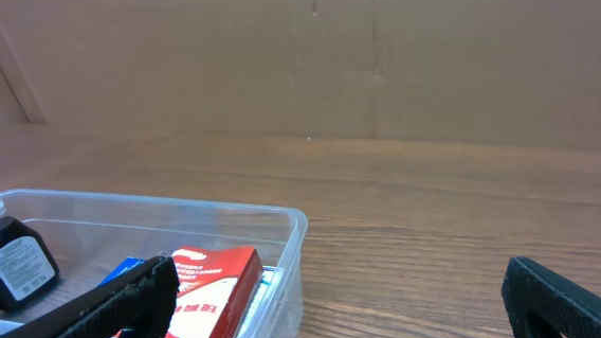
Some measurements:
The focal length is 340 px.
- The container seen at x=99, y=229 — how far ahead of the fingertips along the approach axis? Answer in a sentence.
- Looking down the gripper's axis, the fingertips are behind the container seen at x=99, y=229 by 8.1 inches.
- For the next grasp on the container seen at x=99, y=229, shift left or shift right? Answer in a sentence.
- For alignment with the container seen at x=99, y=229, the direction of travel is left.
